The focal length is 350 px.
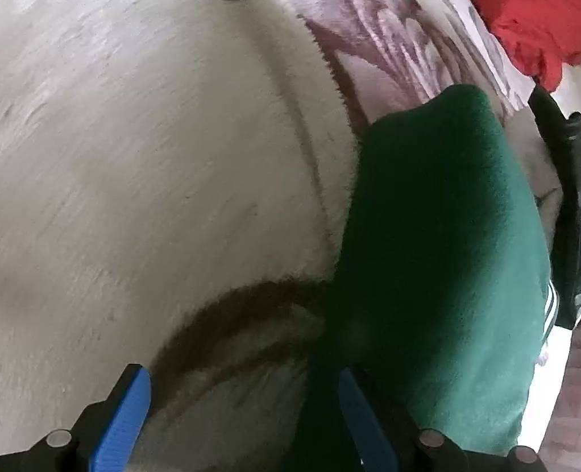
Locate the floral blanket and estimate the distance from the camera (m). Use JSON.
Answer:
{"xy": [41, 163], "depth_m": 0.124}

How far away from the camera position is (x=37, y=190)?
12.2 cm

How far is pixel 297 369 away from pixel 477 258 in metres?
0.111

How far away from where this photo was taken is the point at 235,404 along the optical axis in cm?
15.9

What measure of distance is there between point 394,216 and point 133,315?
0.130m

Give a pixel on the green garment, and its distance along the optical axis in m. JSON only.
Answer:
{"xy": [427, 288], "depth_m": 0.138}

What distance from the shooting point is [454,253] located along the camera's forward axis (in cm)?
13.9

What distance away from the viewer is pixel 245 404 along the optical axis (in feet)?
0.532

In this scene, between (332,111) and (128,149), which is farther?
(332,111)

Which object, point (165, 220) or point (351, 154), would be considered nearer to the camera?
point (165, 220)

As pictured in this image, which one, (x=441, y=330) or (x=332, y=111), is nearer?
(x=441, y=330)

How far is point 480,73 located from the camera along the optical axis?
498 mm

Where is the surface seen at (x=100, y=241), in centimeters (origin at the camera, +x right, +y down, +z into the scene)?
(-8.1, 0.1, 13.5)

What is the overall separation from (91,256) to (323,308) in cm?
12.8

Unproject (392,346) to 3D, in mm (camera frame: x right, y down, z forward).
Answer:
(43, 44, 136)

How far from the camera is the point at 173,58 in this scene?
6.66 inches

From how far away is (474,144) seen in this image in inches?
5.99

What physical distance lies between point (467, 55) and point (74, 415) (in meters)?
0.659

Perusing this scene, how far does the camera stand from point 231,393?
6.25 inches
